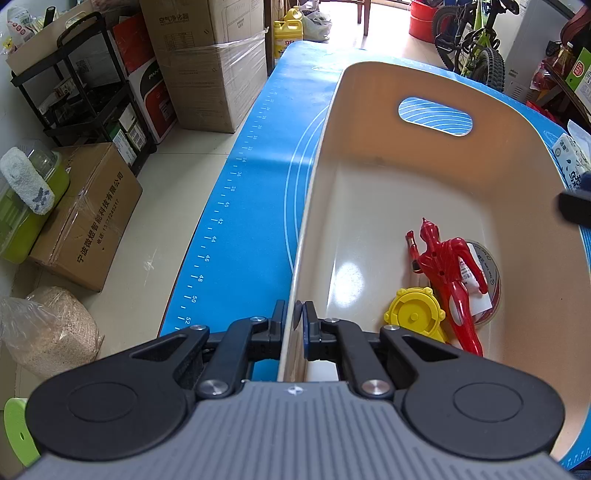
<question>What's the depth to the beige bin located at (369, 122)?</question>
<answer>24.4 cm</answer>
<question>Need the farther of the bicycle located at (473, 44) and the surface at (371, 323) from the camera.</question>
<answer>The bicycle located at (473, 44)</answer>
<question>What is the true 3D distance from the yellow round toy located at (414, 314) to the bicycle located at (473, 44)?</question>
<answer>94.6 cm</answer>
<question>How distant is the blue mat located at (259, 177) from the beige bin located at (369, 122)?</question>
<answer>12.6 cm</answer>
<question>Ranking the blue mat located at (259, 177) and the yellow round toy located at (414, 314) by distance from the camera, which comes out farther?</question>
<answer>The blue mat</answer>
<question>The surface at (411, 64) is how far from the surface at (371, 323)?</question>
<answer>47.8 cm</answer>
